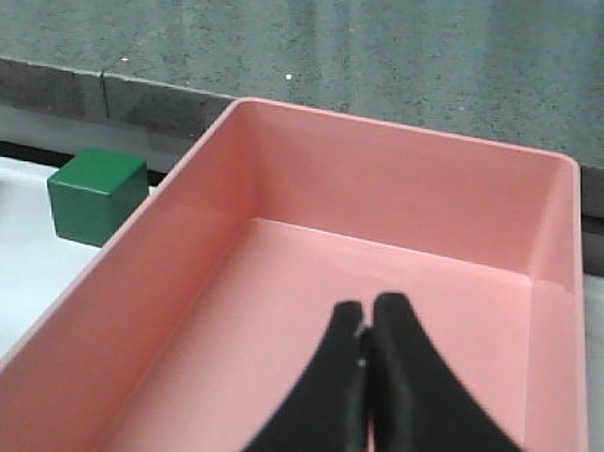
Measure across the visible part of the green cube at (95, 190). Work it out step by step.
Actual size ≈ 7.2 cm
Edge pixels: (56, 230), (130, 156)
Size in pixels = √((130 − 56)² + (230 − 156)²) = 105 px
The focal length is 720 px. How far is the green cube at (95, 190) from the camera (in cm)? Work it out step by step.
Depth = focal length × actual size ÷ size in pixels = 720 × 7.2 ÷ 105 = 49.4 cm
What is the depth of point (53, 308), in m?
0.33
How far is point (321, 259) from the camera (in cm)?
51.9
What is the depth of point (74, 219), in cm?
51.0
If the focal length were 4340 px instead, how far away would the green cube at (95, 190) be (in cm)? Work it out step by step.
Depth = focal length × actual size ÷ size in pixels = 4340 × 7.2 ÷ 105 = 297.6 cm
